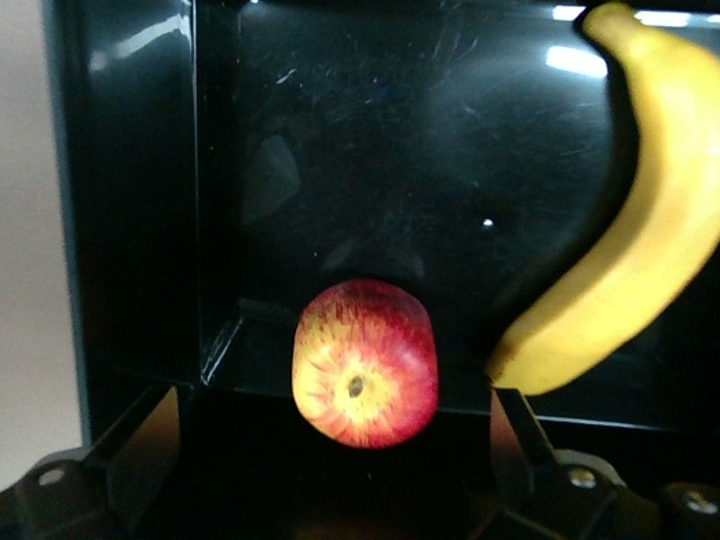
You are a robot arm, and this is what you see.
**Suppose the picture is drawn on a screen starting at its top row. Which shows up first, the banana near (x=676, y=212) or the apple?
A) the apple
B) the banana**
B) the banana

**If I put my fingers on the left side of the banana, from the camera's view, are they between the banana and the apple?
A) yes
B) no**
A) yes

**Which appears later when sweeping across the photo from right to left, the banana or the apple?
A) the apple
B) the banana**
A) the apple

